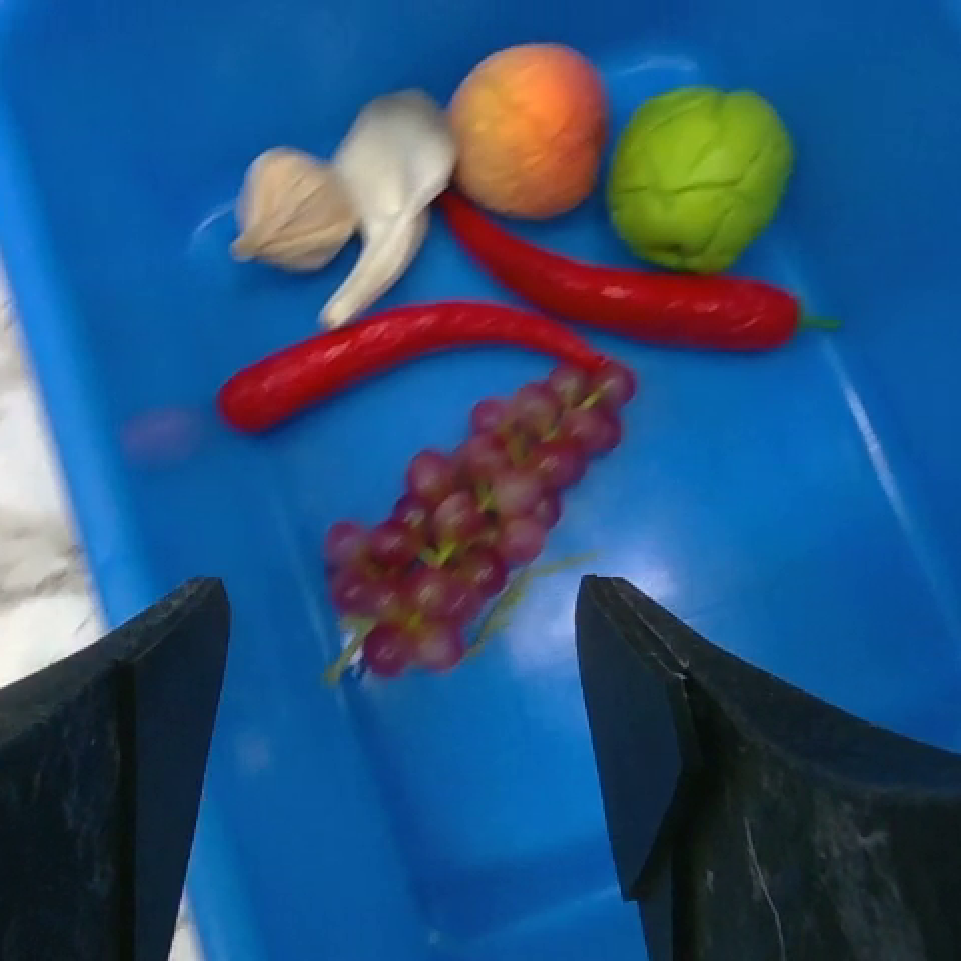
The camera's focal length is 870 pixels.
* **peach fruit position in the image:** (529, 127)
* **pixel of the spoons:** not in frame
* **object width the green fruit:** 6.5 cm
